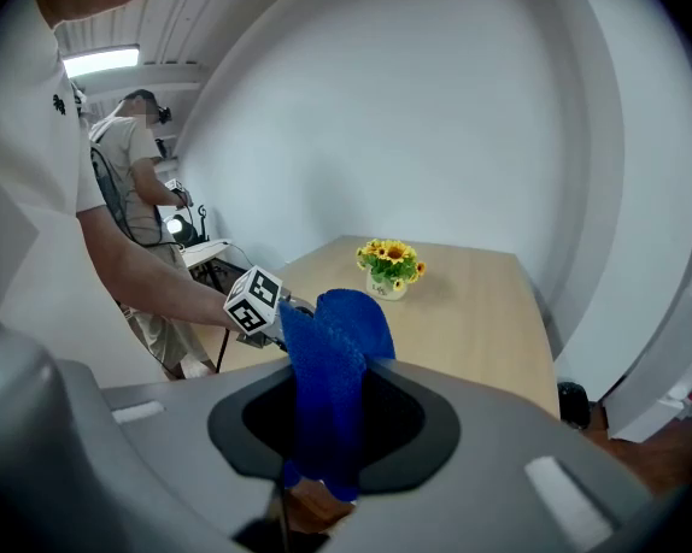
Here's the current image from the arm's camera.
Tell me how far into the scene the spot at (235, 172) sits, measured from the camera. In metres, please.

1.50 m

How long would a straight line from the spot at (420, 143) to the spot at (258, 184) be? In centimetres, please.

133 cm

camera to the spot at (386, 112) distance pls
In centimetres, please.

66 cm

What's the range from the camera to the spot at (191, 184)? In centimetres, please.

247 cm

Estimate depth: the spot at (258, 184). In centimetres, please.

139 cm

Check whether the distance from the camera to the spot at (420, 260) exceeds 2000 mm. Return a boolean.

False

